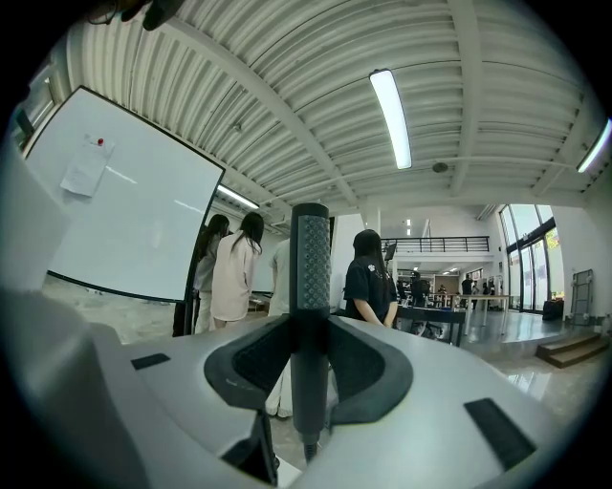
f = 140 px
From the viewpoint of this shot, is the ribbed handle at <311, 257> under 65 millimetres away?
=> no
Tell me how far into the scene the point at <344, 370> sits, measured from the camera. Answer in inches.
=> 2.9 inches from the camera.
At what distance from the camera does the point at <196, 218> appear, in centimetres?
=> Maybe 70.5 centimetres.
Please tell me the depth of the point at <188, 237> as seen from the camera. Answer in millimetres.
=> About 673 millimetres from the camera.
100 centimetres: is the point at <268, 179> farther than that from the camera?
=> yes
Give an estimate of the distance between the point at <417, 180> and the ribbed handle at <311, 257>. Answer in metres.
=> I get 2.787 metres.
